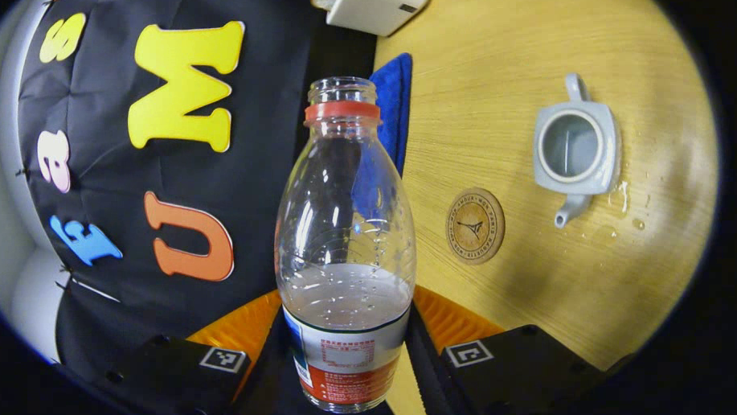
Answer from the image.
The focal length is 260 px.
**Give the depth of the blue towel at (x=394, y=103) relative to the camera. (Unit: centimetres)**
42.9

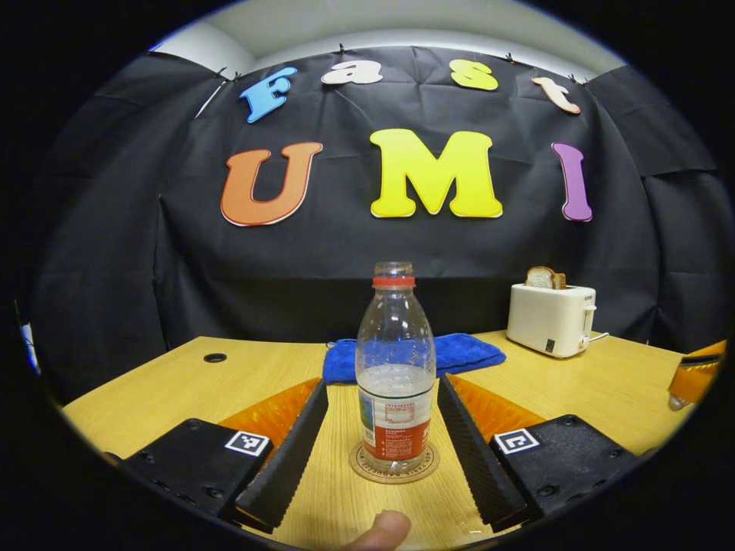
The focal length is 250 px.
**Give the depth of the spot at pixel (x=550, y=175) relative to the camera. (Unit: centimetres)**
53.2

